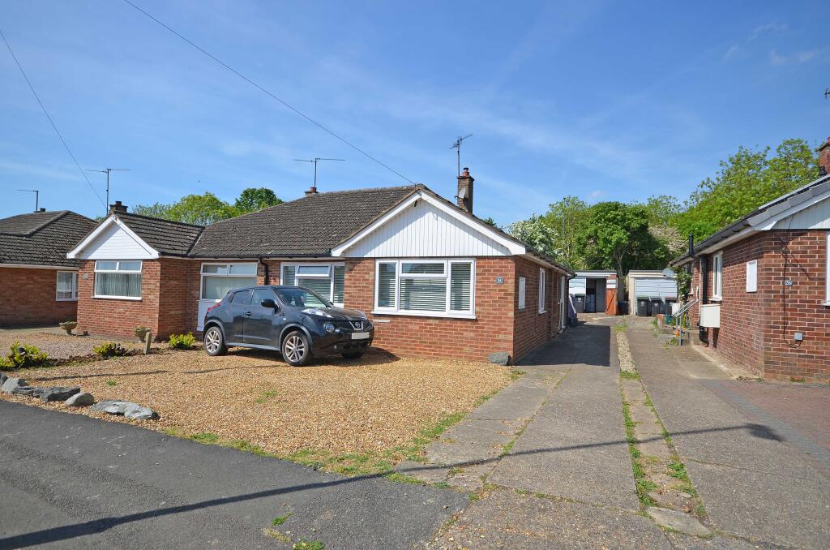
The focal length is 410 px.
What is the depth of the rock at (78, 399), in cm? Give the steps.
Edges: (64, 402), (95, 400)
Actual span ≈ 38.8 cm
Span in pixels = √((95 − 64)² + (402 − 400)²) = 31 px
Depth = focal length × actual span ÷ span in pixels = 410 × 38.8 ÷ 31 = 513.2 cm
